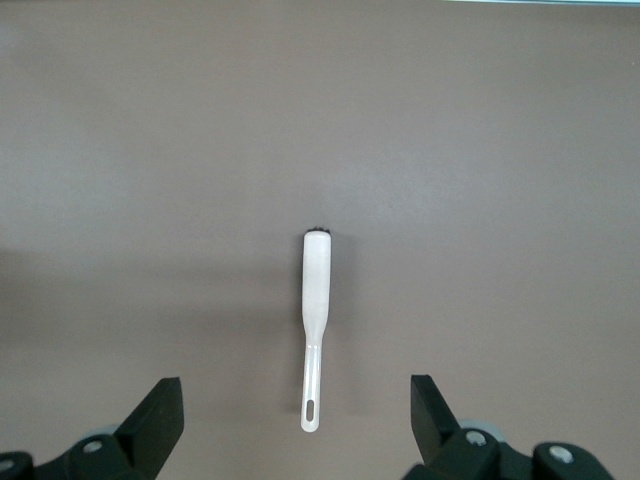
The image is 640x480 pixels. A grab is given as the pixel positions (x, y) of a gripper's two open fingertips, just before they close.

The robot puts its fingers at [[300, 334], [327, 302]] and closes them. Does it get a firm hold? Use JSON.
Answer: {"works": false, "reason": "finger_hits_object"}

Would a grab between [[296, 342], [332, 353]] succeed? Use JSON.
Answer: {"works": true}

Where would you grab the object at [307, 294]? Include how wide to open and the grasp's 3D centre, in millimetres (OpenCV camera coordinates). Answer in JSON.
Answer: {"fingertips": [[298, 321], [333, 321]], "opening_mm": 54, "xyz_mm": [-10, 121, 587]}

